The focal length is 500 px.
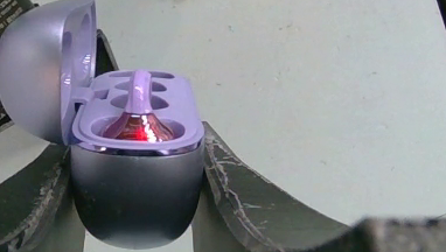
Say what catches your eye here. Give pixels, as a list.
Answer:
- purple charging case (134, 194)

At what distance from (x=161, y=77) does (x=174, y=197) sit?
0.048 meters

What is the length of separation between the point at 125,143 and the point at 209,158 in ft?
0.069

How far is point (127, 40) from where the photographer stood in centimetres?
42.5

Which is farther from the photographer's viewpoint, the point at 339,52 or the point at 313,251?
the point at 339,52

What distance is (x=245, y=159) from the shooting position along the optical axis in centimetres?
36.1

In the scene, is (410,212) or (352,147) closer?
(410,212)

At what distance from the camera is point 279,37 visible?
1.264ft

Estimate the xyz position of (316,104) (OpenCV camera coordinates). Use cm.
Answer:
(6.2, -1.6, 36.1)

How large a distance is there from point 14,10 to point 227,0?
0.593 feet

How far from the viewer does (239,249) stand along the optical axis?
0.113ft

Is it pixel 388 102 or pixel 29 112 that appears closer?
pixel 29 112

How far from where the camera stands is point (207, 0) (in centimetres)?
41.6

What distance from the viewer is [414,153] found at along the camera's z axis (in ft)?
1.094

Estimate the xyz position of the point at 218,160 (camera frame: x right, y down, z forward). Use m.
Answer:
(-0.002, 0.007, 0.109)

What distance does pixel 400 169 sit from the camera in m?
0.332

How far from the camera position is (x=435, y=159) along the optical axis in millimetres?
328

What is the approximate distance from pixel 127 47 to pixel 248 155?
146mm
